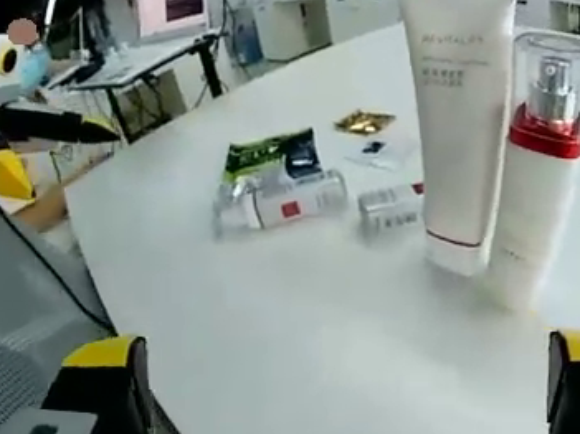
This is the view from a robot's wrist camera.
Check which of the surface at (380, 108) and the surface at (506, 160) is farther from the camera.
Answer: Probably the surface at (380, 108).
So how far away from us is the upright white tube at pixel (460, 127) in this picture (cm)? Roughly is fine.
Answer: It's about 16 centimetres away.
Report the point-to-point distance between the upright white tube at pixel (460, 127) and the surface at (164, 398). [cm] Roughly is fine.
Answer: About 25 centimetres, straight-line.
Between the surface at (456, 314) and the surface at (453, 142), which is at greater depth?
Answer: The more distant is the surface at (456, 314).
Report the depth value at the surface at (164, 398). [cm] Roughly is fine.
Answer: That's 21 centimetres.
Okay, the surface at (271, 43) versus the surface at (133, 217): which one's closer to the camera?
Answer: It's the surface at (133, 217).
